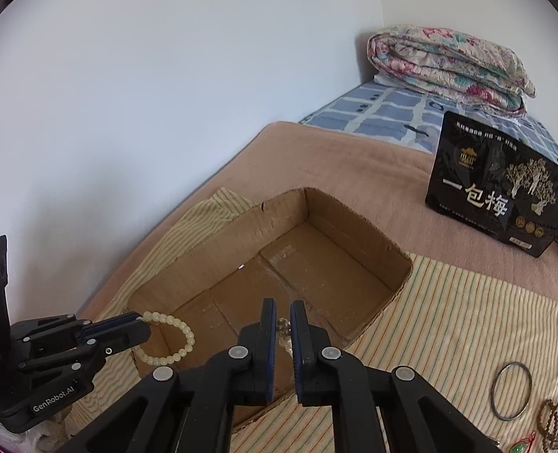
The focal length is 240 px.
| point (357, 99) z-depth | 74 cm. |
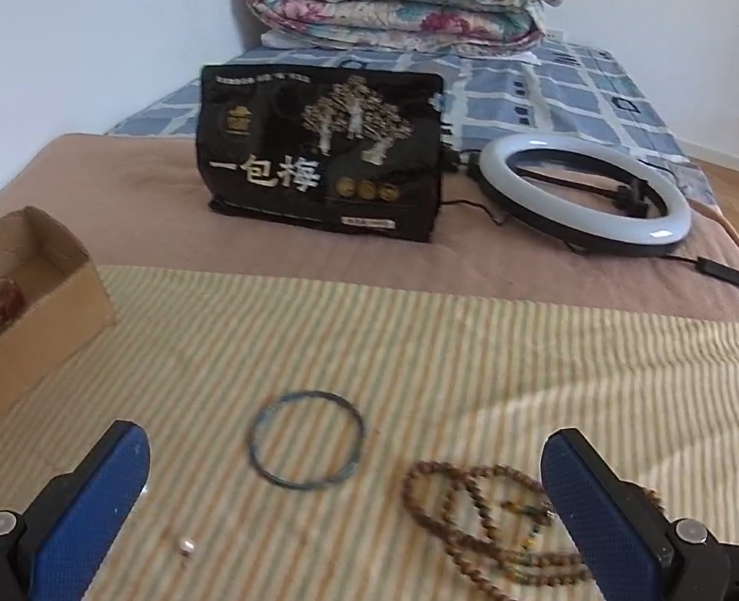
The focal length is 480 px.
| point (532, 137) z-depth | 55 cm. |
